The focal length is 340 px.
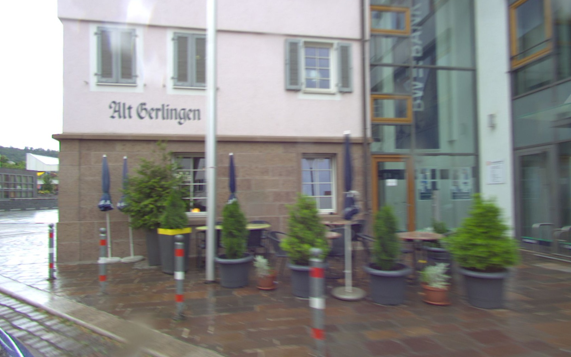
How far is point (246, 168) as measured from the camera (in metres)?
7.80

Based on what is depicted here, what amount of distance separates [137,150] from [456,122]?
883 cm

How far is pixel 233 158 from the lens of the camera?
21.7 ft

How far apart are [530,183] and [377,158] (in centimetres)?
354

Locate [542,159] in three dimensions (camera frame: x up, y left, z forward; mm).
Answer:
(430, -5816, 7649)

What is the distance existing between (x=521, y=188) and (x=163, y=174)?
7.96m

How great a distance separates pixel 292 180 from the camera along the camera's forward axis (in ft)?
26.1

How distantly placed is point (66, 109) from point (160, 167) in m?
2.62

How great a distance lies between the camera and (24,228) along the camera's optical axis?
1940 cm

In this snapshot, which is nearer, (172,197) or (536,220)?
(172,197)

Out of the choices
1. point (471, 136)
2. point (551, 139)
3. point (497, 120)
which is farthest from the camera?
point (471, 136)

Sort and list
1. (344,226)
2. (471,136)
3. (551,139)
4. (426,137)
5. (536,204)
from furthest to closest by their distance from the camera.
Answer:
(426,137)
(471,136)
(536,204)
(551,139)
(344,226)

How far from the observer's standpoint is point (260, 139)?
7.83 m

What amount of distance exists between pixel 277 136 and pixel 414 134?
4738mm

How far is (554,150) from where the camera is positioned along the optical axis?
699 centimetres

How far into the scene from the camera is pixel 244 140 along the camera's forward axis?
781 centimetres

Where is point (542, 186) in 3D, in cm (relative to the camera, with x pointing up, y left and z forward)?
(-17, -580, 763)

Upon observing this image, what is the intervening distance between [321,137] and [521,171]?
15.3ft

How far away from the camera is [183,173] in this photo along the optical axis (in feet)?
24.0

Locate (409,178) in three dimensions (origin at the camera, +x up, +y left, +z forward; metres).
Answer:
(-0.01, -3.69, 10.12)

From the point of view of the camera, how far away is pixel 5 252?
8685 millimetres

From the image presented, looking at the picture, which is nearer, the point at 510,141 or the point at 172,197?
the point at 172,197
